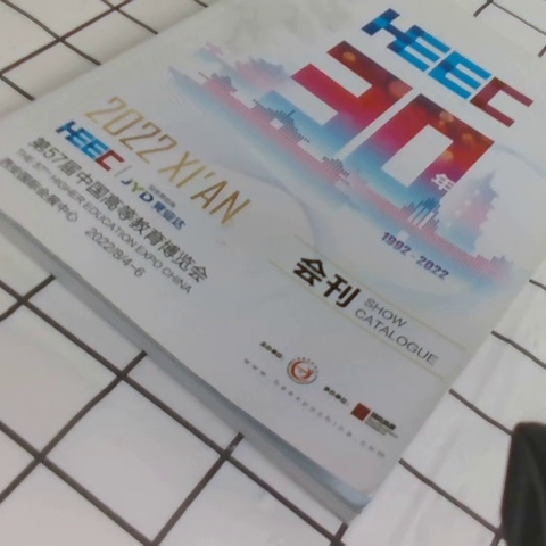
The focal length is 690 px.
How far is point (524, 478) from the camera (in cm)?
10.7
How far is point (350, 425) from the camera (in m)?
0.252
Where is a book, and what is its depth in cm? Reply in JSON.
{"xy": [298, 217], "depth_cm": 30.0}
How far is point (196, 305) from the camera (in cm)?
26.5
